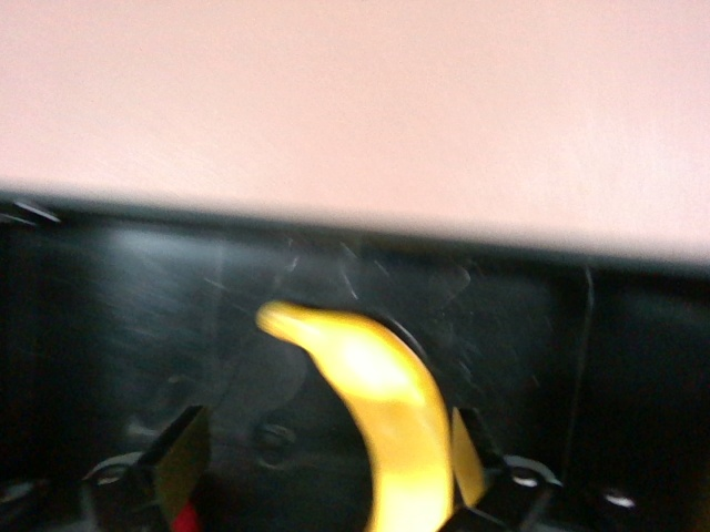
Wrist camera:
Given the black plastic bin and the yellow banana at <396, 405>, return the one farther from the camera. the black plastic bin
